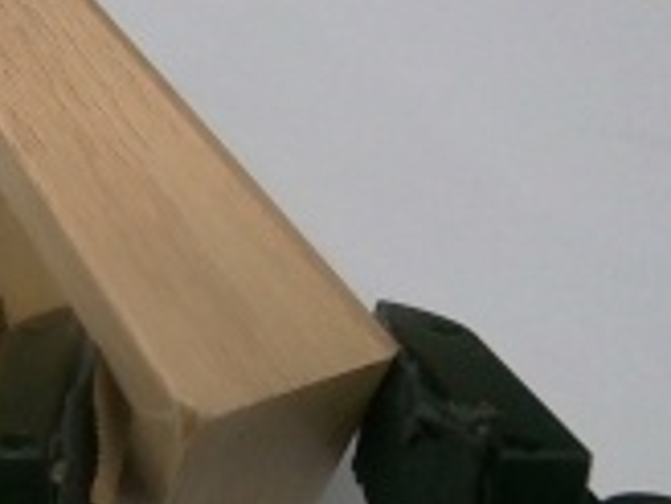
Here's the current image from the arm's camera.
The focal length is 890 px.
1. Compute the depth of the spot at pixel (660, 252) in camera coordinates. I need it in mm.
269 millimetres
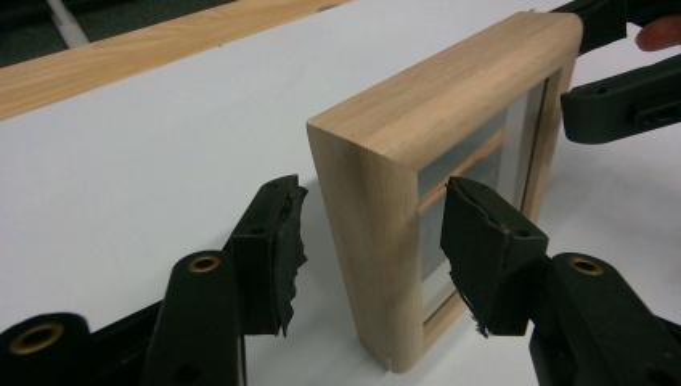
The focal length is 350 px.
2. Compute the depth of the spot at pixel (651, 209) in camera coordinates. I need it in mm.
243 millimetres
